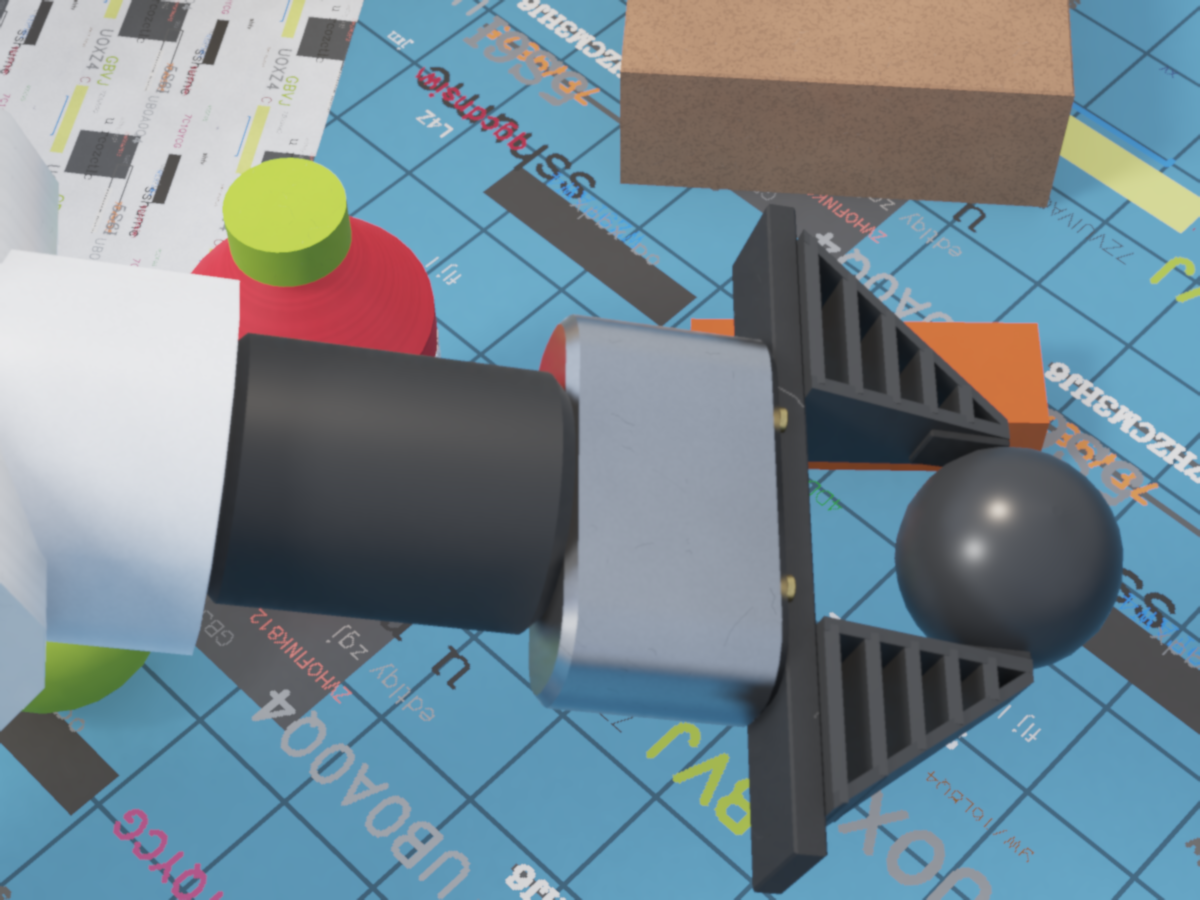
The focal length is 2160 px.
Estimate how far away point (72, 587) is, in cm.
34.9
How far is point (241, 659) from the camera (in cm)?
60.7
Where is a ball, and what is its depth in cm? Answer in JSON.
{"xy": [1010, 554], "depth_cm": 39.1}
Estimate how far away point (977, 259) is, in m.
0.688
